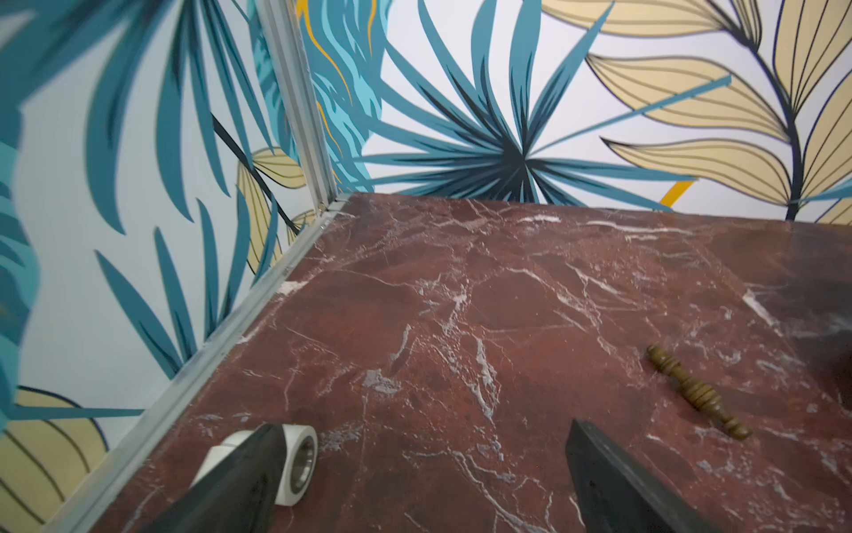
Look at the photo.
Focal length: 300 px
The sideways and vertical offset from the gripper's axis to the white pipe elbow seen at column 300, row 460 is 77 mm to the left and 96 mm down.
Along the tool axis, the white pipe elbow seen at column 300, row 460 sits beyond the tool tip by 51 mm.
